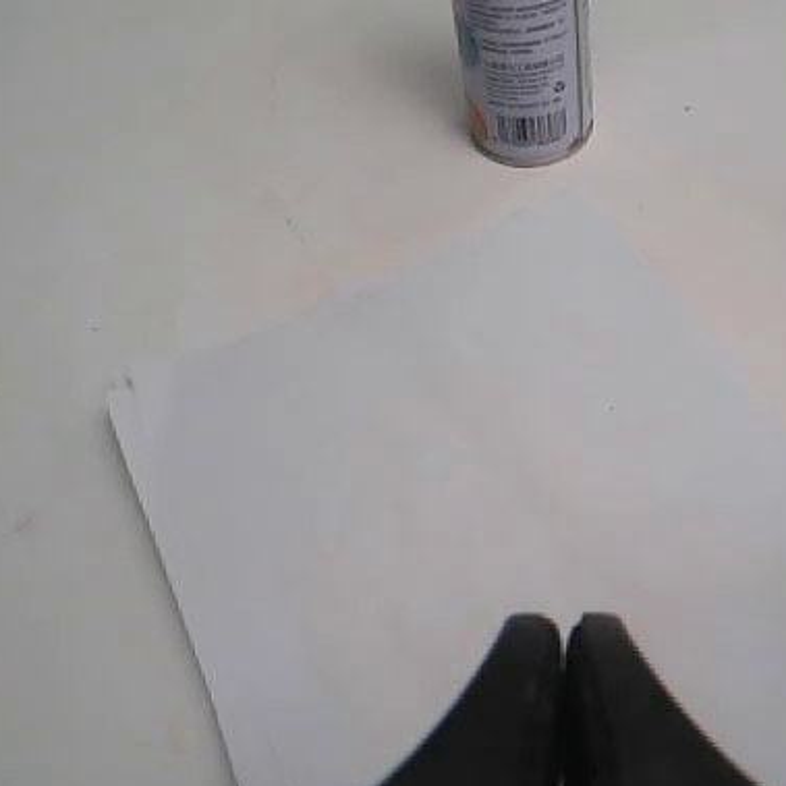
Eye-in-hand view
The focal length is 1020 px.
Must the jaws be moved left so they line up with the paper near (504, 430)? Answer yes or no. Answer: yes
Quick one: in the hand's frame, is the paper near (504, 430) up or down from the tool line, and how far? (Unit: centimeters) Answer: 5.2 centimetres down
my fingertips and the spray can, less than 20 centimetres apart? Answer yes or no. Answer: no
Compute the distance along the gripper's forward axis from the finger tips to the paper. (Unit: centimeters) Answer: 26.6 centimetres
